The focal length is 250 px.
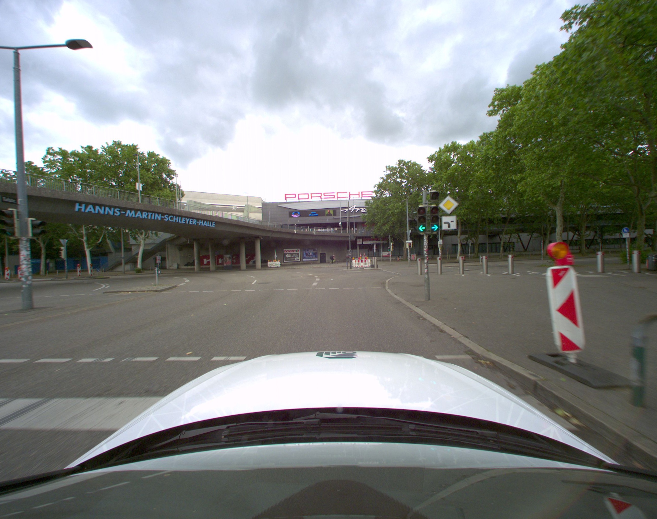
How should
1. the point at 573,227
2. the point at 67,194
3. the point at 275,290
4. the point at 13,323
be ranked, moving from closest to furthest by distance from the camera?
the point at 13,323 → the point at 275,290 → the point at 67,194 → the point at 573,227

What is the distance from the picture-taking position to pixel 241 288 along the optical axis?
1302 centimetres

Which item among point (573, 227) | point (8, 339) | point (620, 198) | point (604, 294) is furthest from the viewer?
point (573, 227)

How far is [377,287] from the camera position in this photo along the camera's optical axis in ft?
40.2

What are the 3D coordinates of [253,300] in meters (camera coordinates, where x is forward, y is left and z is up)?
(9.01, 2.90, -1.55)

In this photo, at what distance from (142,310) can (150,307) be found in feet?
2.37

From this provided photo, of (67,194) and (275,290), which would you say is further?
(67,194)

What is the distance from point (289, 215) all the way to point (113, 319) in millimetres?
58917

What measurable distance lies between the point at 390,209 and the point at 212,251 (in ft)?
106

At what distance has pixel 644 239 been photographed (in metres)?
22.8

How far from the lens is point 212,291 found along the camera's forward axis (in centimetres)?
1203

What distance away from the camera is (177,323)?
5.97 meters

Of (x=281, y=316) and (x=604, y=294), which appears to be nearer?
(x=281, y=316)

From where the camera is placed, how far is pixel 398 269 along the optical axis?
26814 millimetres

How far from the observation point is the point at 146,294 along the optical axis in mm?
11256

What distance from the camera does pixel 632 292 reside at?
25.1 ft

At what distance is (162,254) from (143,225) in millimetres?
33924

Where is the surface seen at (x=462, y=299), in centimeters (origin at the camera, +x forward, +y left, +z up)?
(795, -419, -131)

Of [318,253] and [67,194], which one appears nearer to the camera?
[67,194]

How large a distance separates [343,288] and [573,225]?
68698mm

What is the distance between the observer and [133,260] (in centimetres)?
4979

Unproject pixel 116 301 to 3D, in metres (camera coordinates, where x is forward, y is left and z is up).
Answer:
(9.42, 8.29, -1.65)

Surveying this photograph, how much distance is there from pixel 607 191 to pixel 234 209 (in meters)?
79.1
